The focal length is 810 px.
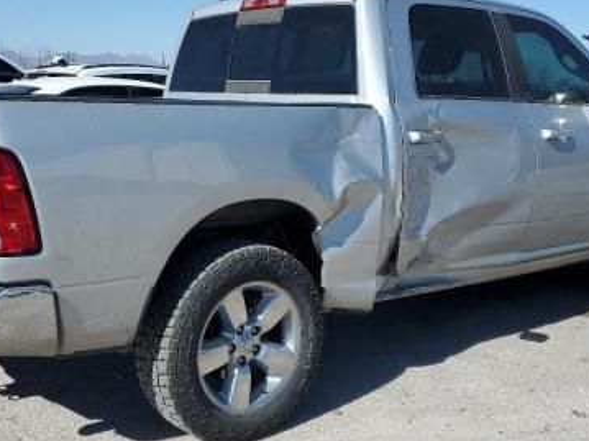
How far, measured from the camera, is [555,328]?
16.7 feet

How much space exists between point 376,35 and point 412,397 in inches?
67.6

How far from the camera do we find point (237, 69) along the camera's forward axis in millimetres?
4447

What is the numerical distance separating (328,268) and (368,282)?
225mm

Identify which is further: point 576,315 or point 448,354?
point 576,315

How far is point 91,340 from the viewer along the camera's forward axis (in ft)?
9.43

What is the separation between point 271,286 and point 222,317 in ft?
0.79

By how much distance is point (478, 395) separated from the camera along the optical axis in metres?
3.97

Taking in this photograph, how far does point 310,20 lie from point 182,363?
6.26 feet

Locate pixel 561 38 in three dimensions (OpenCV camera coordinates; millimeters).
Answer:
(1560, -1065, 4857)

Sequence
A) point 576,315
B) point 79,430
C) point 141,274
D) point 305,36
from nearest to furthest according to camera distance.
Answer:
point 141,274 → point 79,430 → point 305,36 → point 576,315

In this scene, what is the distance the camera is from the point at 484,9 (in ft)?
14.5

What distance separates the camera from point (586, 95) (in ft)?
16.0

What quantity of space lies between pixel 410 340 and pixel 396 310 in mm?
619

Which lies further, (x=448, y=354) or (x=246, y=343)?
(x=448, y=354)

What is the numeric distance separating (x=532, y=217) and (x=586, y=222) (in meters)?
0.60

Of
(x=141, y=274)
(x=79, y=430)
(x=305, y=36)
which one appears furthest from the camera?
(x=305, y=36)

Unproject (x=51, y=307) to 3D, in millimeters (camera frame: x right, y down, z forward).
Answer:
(-822, 294, 2704)

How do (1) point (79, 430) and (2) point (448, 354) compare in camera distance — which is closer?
(1) point (79, 430)

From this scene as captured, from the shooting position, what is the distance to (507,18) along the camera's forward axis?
4527 mm

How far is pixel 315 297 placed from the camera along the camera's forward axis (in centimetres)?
350

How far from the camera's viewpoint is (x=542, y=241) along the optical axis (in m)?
4.64

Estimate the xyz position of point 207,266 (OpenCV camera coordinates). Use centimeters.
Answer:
(-34, 18, 314)
